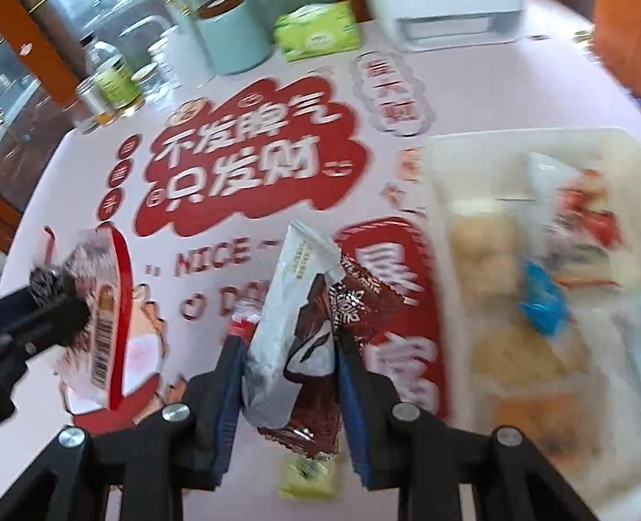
From the camera, how far is the point at (351, 119)?
Answer: Its depth is about 42.0 cm.
Can you tell how far the point at (573, 296) is from the camera?
Answer: It's 24.1 cm away.
which one closer to camera, the point at (128, 237) or the point at (217, 80)?
Answer: That's the point at (128, 237).
Depth reading at the point at (87, 240)?
Answer: Somewhere near 13.2 cm.
From where this photo was taken, how far away is the point at (402, 129)?
Answer: Roughly 39.2 cm.
What's the distance from my viewpoint to the point at (279, 222)?
Answer: That's 36.4 cm.
